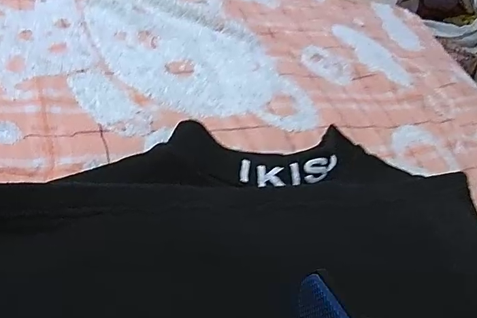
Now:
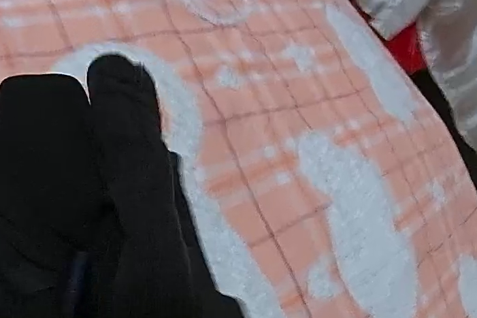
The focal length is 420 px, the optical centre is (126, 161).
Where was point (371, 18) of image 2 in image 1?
out of view
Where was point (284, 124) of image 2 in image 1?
out of view
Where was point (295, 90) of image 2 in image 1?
out of view
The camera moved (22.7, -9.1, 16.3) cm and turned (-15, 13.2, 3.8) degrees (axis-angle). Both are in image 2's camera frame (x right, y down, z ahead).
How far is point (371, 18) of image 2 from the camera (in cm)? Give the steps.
In image 1: out of view, so can't triangulate
Depth ≈ 115.9 cm
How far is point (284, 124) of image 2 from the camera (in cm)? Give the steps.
In image 1: out of view, so can't triangulate
Depth ≈ 27.4 cm
